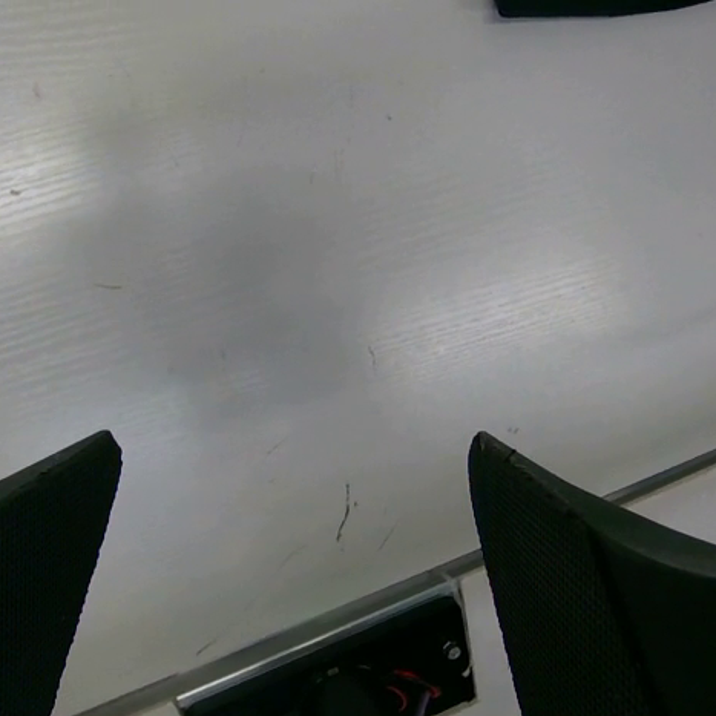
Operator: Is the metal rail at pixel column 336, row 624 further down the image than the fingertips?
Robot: yes
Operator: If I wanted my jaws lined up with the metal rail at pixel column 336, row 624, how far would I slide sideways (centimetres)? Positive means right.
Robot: +2.1
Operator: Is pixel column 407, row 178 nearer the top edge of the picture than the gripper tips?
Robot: yes
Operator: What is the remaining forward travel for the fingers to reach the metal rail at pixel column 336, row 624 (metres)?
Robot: 0.044
